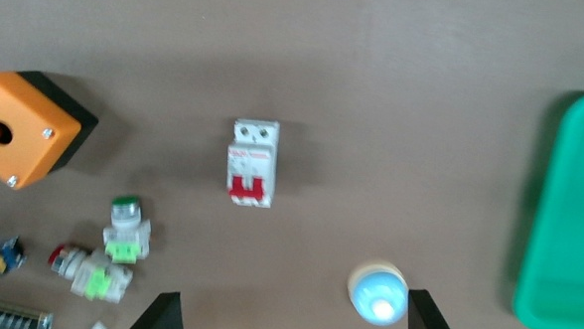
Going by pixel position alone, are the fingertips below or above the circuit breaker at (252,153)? below
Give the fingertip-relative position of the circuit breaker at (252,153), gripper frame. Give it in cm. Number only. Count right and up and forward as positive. [-4.6, +4.3, +18.0]
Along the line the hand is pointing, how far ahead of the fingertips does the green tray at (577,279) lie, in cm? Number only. 25.8
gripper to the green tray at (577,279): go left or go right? right
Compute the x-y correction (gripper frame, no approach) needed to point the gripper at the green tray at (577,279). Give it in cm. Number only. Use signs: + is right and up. [+30.8, -11.1]
